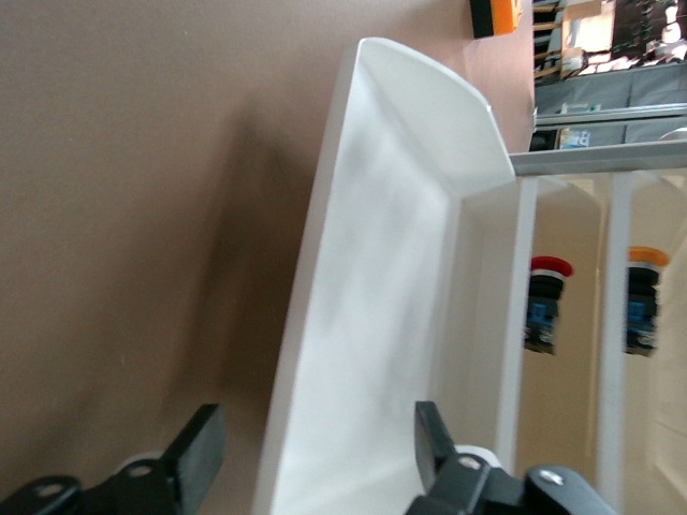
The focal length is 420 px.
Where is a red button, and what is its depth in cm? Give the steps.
Position in the image: (547, 306)
Endpoints: (541, 352), (553, 256)
Size in pixels = √((553 − 541)² + (352 − 256)²) = 97 px
Real size ≈ 8.0 cm
Depth = focal length × real size ÷ size in pixels = 420 × 8.0 ÷ 97 = 34.6 cm
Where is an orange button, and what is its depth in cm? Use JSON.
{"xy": [645, 300], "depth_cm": 30.0}
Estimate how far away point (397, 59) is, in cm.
24.9
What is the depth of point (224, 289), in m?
0.265
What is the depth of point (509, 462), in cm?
29.3
